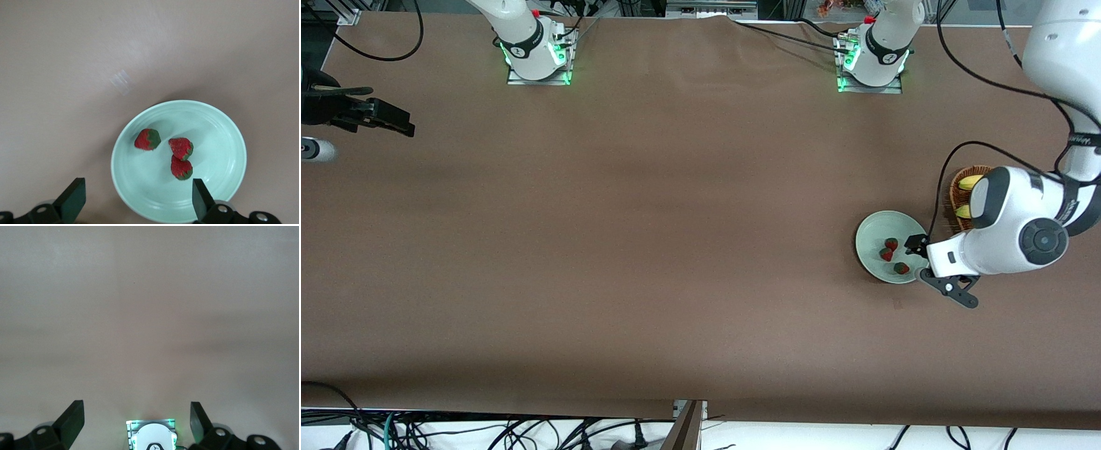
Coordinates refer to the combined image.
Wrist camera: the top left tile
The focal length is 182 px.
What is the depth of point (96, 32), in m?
0.240
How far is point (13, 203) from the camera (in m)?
0.292
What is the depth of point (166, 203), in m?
0.290
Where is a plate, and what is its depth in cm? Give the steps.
Position in the image: (140, 179)
Edge pixels: (119, 194), (236, 126)
Size in the image = sqrt((236 - 119)^2 + (194 - 126)^2) = 135 px
Real size: about 19.5 cm
Distance = focal length * real size / size in the image = 182 * 19.5 / 135 = 26.3 cm
